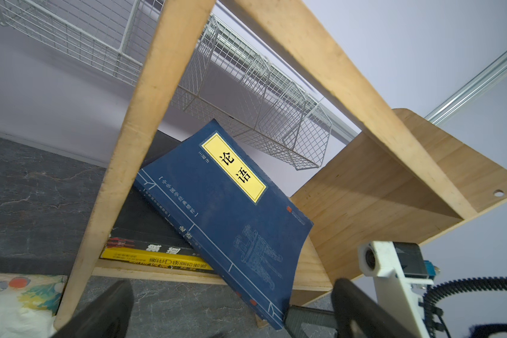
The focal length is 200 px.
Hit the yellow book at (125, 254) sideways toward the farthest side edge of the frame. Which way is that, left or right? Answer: right
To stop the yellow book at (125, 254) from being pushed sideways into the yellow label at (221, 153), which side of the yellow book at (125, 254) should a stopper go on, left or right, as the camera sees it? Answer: right
